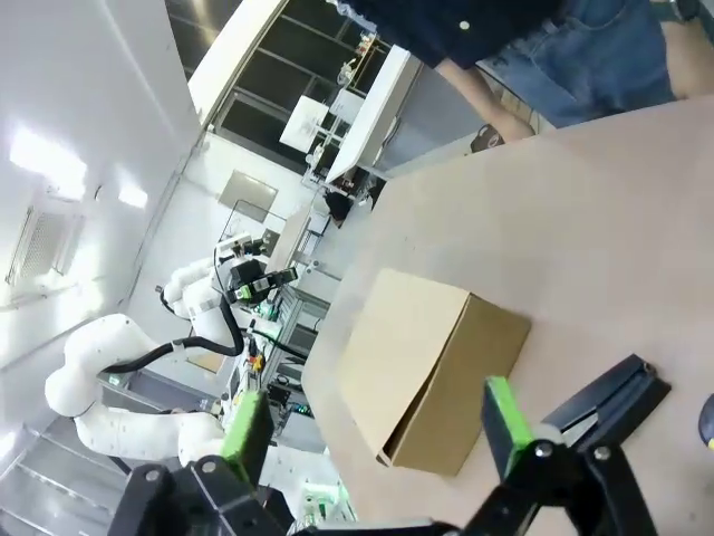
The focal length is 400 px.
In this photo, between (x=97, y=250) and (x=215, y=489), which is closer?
(x=215, y=489)

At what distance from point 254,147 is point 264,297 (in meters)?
5.524

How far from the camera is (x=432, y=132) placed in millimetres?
3450

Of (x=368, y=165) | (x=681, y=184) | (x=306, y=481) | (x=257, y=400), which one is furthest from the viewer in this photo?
(x=368, y=165)

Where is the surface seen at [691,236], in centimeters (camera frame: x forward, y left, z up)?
(23.9, -26.5, 3.2)

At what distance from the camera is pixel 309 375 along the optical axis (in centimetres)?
101.4

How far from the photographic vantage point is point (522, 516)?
0.076 m

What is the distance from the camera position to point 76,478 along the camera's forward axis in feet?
8.816

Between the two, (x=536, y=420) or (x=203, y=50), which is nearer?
(x=536, y=420)

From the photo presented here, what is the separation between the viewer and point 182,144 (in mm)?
4895

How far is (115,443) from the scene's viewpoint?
708mm

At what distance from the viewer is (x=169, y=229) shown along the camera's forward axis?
552.6cm

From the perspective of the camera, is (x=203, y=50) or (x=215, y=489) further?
(x=203, y=50)

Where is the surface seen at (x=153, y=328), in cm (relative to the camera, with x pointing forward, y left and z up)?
(550.8, 306.8, -79.1)

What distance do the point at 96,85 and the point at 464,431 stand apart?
2990 mm

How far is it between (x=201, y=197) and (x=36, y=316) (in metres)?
3.445

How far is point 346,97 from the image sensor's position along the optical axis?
4355 millimetres

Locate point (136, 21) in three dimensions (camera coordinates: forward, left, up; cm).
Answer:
(214.6, 156.9, 181.1)

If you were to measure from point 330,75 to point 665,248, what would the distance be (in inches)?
255.70

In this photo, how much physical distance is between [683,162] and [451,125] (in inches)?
122.48

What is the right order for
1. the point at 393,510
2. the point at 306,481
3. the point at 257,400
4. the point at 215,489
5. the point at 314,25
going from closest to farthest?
the point at 215,489
the point at 257,400
the point at 393,510
the point at 306,481
the point at 314,25

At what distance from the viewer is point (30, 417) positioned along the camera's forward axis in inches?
111.33

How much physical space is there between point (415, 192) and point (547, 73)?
16.00 inches
